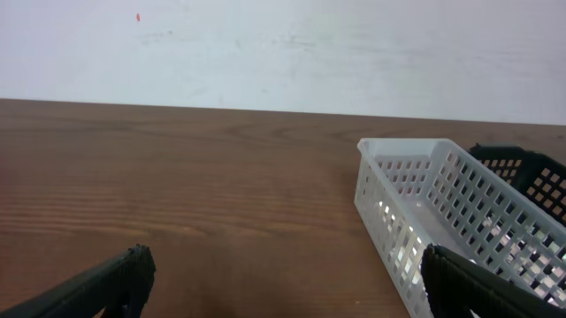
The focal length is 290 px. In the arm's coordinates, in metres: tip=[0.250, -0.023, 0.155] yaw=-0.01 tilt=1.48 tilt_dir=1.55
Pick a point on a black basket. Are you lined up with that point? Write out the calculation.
Black basket: at (529, 170)
Spot straight below the gripper: below the picture
Gap right in the picture ≈ 0.325 m
Gap up in the picture ≈ 0.240 m
Picture right, in the arm's axes = (cos(yaw), sin(yaw)) = (cos(-0.01), sin(-0.01)) = (1.000, -0.010)
Picture up, in the arm's axes = (-sin(yaw), cos(yaw)) = (0.010, 1.000)
Move = gap right · picture right + gap up · picture up = 0.325 · (1.000, -0.010) + 0.240 · (0.010, 1.000) = (0.327, 0.237) m
New position = tip + move = (0.250, -0.023) + (0.327, 0.237) = (0.577, 0.214) m
Length of the move = √(0.327² + 0.237²) = 0.404 m
Lined up (within 0.02 m)? 0.404 ≥ 0.02, so no
